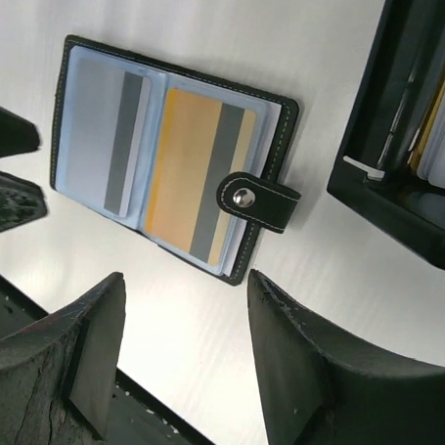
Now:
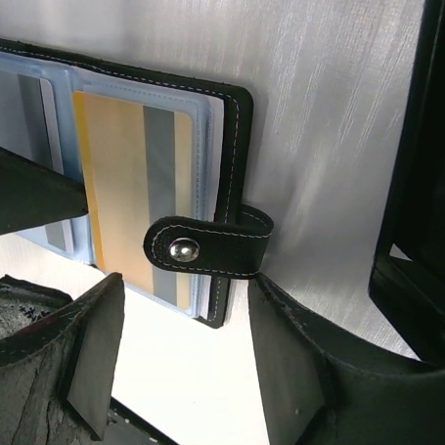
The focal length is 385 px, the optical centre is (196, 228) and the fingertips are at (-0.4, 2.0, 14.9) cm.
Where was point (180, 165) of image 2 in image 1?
[239, 147]
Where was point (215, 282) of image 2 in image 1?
[244, 241]
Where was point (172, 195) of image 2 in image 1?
[227, 169]
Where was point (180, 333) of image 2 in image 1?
[201, 292]
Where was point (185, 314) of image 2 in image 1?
[211, 272]
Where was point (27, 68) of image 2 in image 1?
[135, 69]
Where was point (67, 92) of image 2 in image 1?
[161, 89]
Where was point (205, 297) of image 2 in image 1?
[233, 255]
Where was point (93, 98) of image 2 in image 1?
[184, 94]
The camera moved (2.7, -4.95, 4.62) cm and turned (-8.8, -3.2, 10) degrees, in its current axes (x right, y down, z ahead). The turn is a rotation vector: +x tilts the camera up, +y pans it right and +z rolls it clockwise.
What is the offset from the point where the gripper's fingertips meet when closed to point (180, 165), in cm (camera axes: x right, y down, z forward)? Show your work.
Match in image 1: (239, 147)
Lens distortion: small
Without the rotation = (239, 147) rotated by (8.8, 3.2, -10) degrees = (243, 73)
Disparity in y = 73 - 165 = -92 px
Pixels from centre = 73 - 228 = -155 px
Depth = (focal length * move down - pixels from centre * move ahead) / disparity = (385 * (-4.95) - (-155) * 4.62) / (-92) = (-1905.75 - (-716.1)) / (-92) = -1189.65 / (-92) = 12.9 cm
Right of the camera = (x - centre x) * depth / focal length = (180 - 196) * 12.9 / 385 = -0.5 cm
Down from the camera = (y - centre y) * depth / focal length = (165 - 228) * 12.9 / 385 = -2.1 cm
From the fingertips = (right, down, depth) - fingertips = (-0.5, -2.1, 12.9) - (-0.4, 2.0, 14.9) = (-0.1, -4.1, -2.0) cm
Between the fingers? no
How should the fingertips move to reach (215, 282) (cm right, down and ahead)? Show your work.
Match in image 1: (244, 241)
Lens distortion: small
Without the rotation = (244, 241) rotated by (8.8, 3.2, -10) degrees = (263, 171)
Disparity in y = 171 - 282 = -111 px
Pixels from centre = 171 - 228 = -57 px
Depth = (focal length * move down - pixels from centre * move ahead) / disparity = (385 * (-4.95) - (-57) * 4.62) / (-111) = (-1905.75 - (-263.34)) / (-111) = -1642.41 / (-111) = 14.8 cm
Right of the camera = (x - centre x) * depth / focal length = (215 - 196) * 14.8 / 385 = 0.7 cm
Down from the camera = (y - centre y) * depth / focal length = (282 - 228) * 14.8 / 385 = 2.1 cm
From the fingertips = (right, down, depth) - fingertips = (0.7, 2.1, 14.8) - (-0.4, 2.0, 14.9) = (1.1, 0.1, -0.1) cm
Between the fingers? yes
